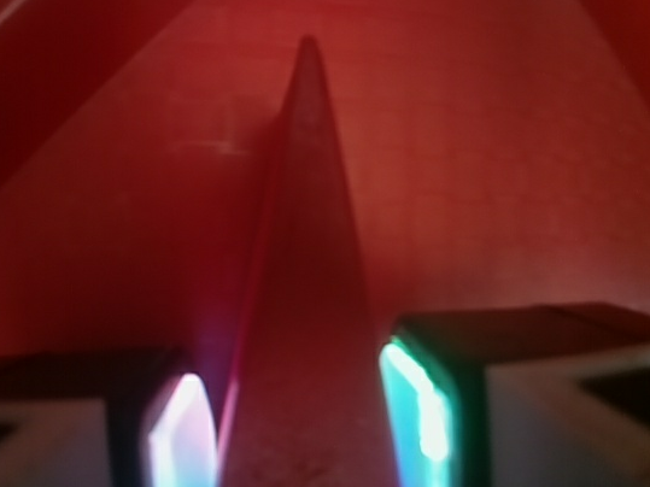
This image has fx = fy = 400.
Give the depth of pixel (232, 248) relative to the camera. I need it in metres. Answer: Looks like 0.065 m.
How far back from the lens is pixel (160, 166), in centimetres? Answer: Maybe 6.2 cm.
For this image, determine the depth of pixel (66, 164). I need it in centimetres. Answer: Approximately 5.8 cm.
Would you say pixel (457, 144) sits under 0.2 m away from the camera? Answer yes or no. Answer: yes
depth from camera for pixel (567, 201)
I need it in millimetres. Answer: About 82 mm from the camera.
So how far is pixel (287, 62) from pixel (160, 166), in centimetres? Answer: Approximately 2.7 cm.
